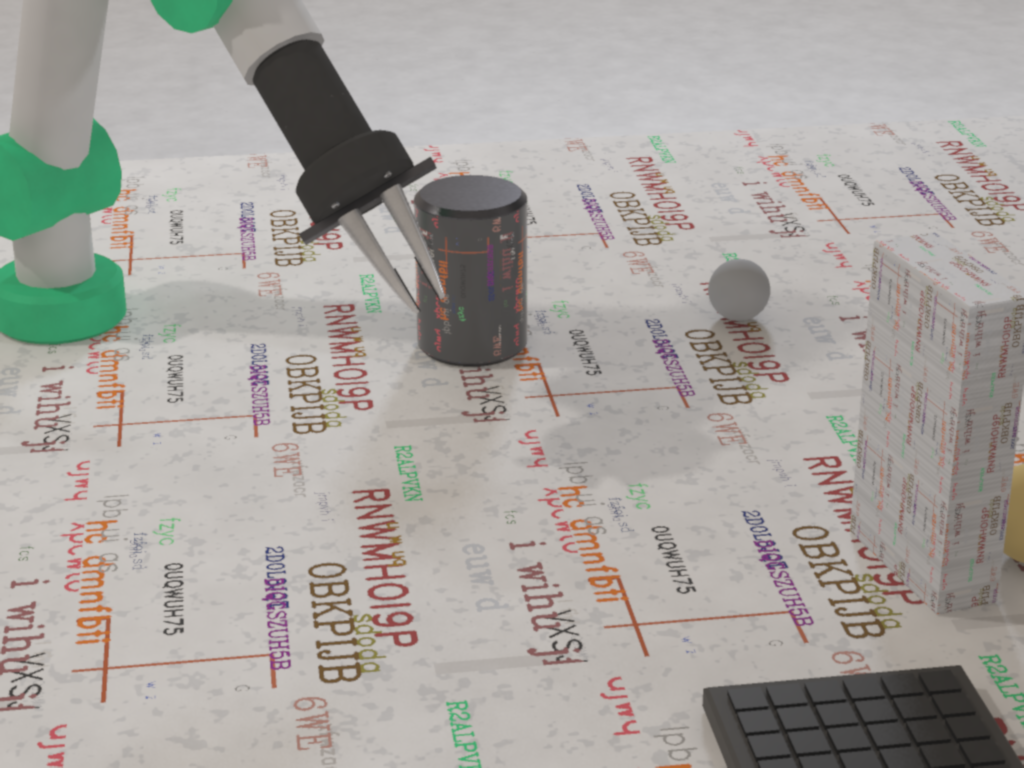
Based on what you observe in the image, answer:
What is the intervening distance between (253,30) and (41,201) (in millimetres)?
241

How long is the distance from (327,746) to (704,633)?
0.21 metres

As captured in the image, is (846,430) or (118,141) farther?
(118,141)

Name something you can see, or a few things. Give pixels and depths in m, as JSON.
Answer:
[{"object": "box", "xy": [938, 419], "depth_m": 1.014}, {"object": "ball", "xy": [739, 289], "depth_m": 1.359}]

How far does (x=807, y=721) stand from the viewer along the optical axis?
0.94 meters

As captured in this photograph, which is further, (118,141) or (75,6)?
(118,141)

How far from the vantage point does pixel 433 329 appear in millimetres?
1314

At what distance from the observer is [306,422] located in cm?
124.8

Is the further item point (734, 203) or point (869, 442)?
point (734, 203)

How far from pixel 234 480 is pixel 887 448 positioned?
1.250 feet

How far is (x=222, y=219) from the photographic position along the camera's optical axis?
156.0cm

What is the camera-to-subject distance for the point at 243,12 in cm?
114.4

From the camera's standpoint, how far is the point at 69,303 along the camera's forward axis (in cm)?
133.9

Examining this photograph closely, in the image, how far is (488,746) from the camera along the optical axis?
37.25 inches

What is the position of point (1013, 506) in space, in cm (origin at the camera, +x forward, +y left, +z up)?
(106.8, -26.7, -6.5)

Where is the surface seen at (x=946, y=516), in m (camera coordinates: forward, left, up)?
(1.022, -0.221, -0.068)

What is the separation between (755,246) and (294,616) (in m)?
0.59

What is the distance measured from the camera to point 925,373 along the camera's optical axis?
40.14 inches
